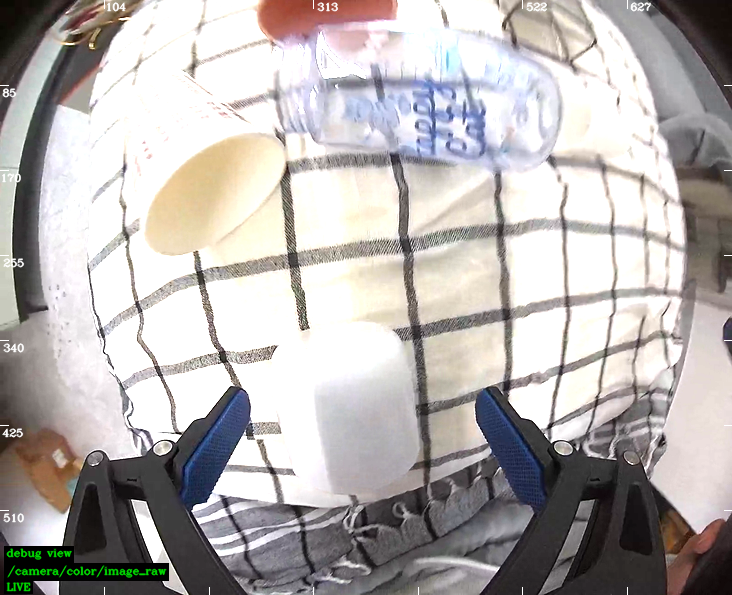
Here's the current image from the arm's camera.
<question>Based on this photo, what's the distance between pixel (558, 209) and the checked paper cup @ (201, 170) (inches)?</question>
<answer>7.8</answer>
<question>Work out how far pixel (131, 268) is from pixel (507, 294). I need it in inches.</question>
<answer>9.8</answer>
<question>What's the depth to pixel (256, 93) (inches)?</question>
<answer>4.8</answer>
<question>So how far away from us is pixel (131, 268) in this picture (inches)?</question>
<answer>5.6</answer>
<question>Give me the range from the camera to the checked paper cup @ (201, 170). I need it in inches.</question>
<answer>3.3</answer>
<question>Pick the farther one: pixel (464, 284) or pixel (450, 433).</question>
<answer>pixel (450, 433)</answer>
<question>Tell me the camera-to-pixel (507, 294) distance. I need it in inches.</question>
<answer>6.1</answer>
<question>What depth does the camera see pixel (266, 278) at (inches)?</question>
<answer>5.9</answer>
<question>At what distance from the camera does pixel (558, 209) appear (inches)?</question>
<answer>5.6</answer>
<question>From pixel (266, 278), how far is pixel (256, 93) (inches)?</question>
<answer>4.5</answer>
